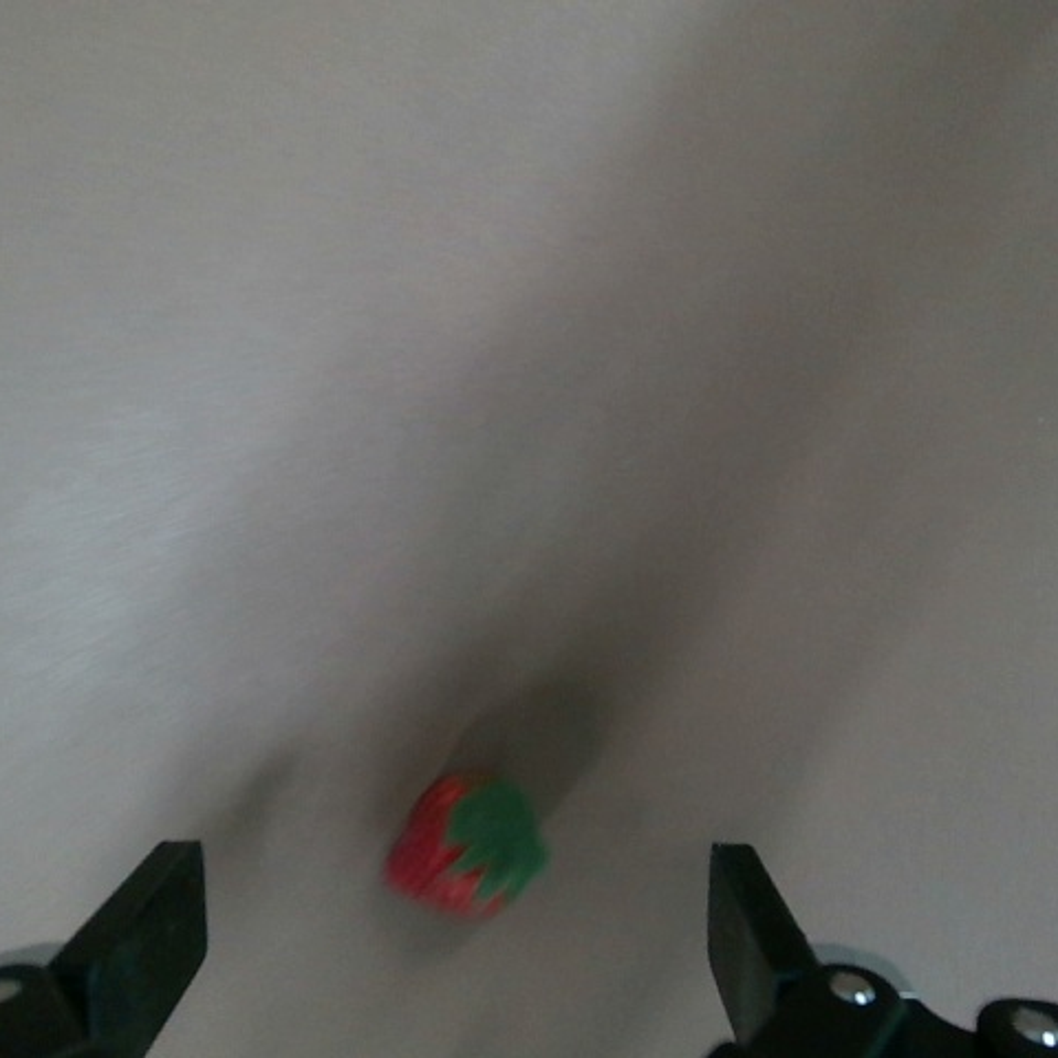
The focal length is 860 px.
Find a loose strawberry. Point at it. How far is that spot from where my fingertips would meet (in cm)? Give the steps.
Where the fingertips would meet: pixel (460, 861), depth ≈ 16.4 cm
Loose strawberry: pixel (463, 843), depth ≈ 19.1 cm
Forward = object depth − fingertip depth = 19.1 − 16.4 = 2.7 cm
Right of the fingertips ≈ -0.1 cm
Down from the fingertips ≈ 0.6 cm
Total distance = √(forward² + right² + down²) = √(2.7² + (-0.1)² + 0.6²) = 2.8 cm
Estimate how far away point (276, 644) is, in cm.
20.1
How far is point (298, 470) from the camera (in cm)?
20.2
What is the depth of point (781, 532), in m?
0.228
